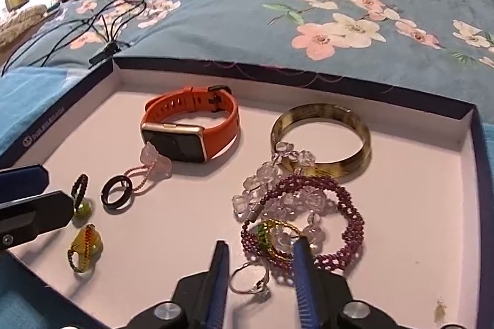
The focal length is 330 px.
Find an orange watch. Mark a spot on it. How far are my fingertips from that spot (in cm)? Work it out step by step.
Where the fingertips would meet: pixel (261, 260), depth ~ 12.9 cm
Orange watch: pixel (176, 141), depth ~ 19.1 cm
Forward = object depth - fingertip depth = 19.1 - 12.9 = 6.2 cm
Right of the fingertips ~ -5.0 cm
Down from the fingertips ~ -5.4 cm
Straight-line distance = sqrt(forward**2 + right**2 + down**2) = sqrt(6.2**2 + (-5.0)**2 + (-5.4)**2) = 9.6 cm
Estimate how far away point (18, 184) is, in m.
0.15
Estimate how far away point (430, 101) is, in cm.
18.7
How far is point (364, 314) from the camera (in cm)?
7.7
